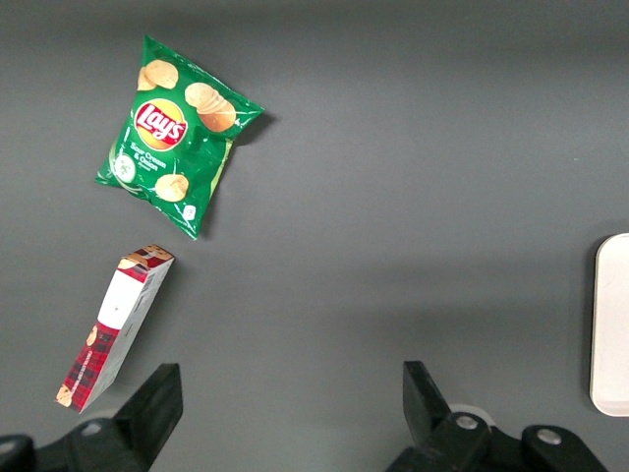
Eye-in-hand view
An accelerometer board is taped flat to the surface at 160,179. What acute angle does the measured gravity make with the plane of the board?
about 73°
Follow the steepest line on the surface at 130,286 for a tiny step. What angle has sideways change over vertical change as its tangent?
about 81°
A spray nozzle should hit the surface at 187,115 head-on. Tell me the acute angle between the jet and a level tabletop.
about 74°
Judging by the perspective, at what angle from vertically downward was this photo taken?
about 10°
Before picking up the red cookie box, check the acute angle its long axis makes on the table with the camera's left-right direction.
about 61°
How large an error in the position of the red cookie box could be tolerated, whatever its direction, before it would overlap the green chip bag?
about 5 cm
